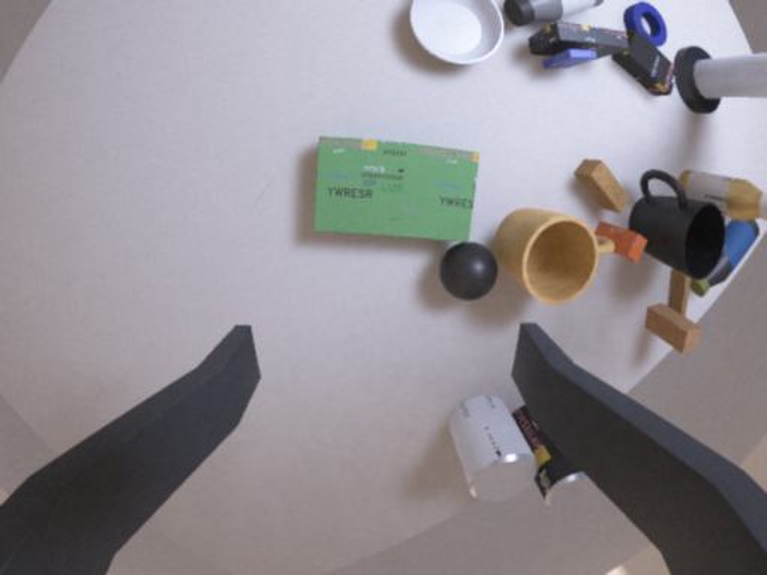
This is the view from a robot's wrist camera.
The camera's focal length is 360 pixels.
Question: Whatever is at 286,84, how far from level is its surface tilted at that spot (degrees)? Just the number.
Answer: 0

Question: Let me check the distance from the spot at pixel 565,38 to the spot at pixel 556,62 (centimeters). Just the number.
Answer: 3.5

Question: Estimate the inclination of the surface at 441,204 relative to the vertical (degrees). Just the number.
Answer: 90

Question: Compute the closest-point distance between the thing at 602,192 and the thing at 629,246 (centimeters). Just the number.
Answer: 1.3

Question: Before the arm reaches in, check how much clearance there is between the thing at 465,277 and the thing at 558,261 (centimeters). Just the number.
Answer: 0.8

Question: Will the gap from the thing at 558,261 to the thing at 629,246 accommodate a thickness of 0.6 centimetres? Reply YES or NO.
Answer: YES

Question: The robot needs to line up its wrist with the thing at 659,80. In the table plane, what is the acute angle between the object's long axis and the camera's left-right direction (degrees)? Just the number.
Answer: 24

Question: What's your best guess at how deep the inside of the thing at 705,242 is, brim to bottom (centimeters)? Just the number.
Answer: 9.1

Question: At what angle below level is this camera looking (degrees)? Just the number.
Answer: 70

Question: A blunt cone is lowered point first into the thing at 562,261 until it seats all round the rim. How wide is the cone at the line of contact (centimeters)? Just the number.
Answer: 6.9

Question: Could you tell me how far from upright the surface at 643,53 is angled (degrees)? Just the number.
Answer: 89

